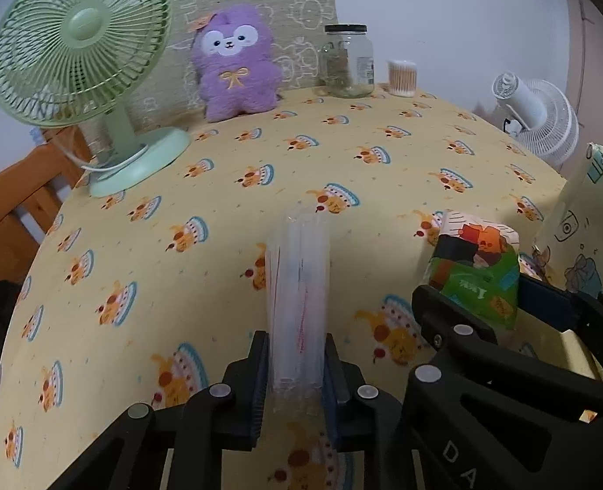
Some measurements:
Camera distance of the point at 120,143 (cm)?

approx. 30.4 cm

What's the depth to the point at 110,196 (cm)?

approx. 28.1 cm

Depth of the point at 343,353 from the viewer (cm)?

approx. 12.5 cm

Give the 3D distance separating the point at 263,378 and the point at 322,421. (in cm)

approx. 4.3 cm

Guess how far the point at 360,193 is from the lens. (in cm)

approx. 21.5 cm

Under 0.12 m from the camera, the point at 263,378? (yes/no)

yes

